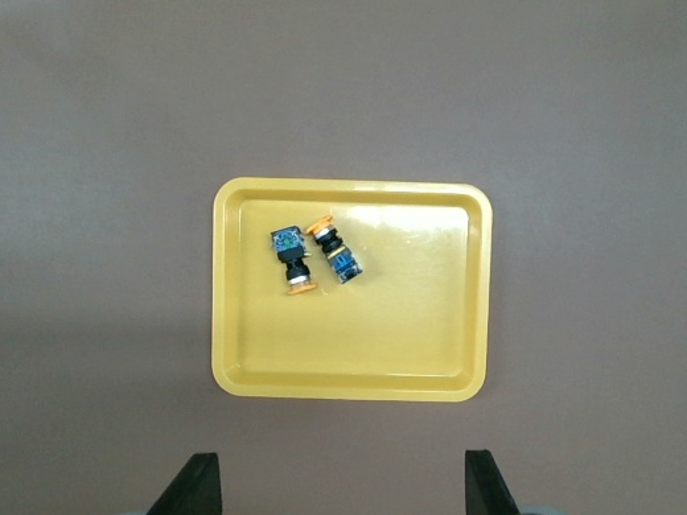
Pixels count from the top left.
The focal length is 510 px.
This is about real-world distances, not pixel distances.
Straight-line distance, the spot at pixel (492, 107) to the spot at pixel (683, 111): 238 millimeters.
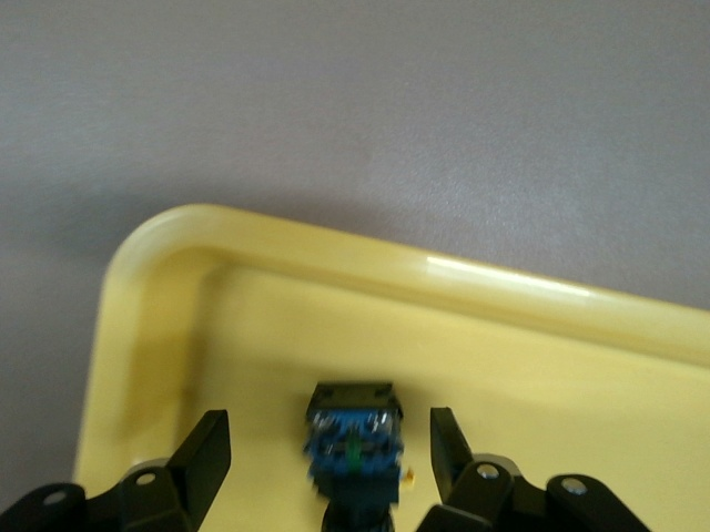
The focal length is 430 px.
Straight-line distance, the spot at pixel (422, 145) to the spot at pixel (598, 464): 155 millimeters.
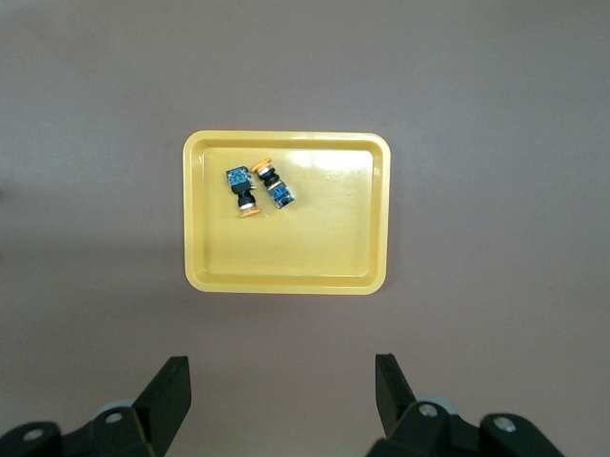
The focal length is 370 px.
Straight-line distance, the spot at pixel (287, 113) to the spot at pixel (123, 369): 537 millimeters.
